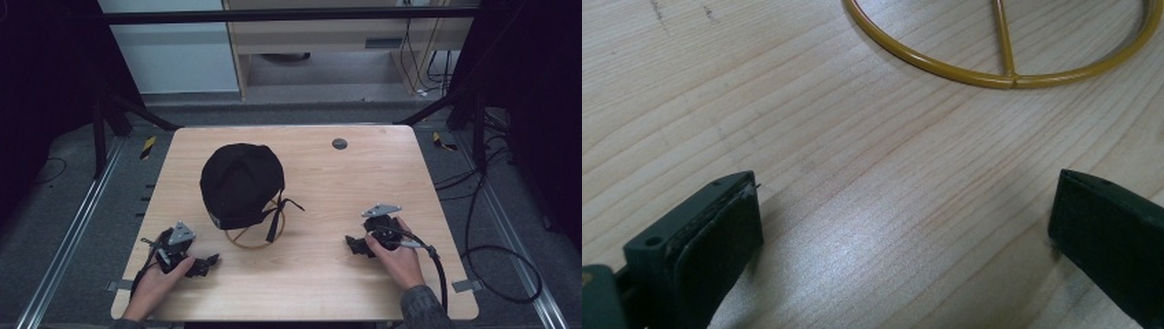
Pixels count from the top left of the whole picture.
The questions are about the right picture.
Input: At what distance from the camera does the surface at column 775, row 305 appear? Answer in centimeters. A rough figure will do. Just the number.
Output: 11
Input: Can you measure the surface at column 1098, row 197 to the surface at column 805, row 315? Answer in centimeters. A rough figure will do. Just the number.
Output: 11
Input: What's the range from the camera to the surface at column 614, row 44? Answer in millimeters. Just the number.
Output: 167
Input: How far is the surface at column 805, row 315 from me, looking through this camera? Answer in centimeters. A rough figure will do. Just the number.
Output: 11
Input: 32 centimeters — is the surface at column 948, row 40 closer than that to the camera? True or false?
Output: True.
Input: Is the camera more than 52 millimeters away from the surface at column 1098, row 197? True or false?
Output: True.
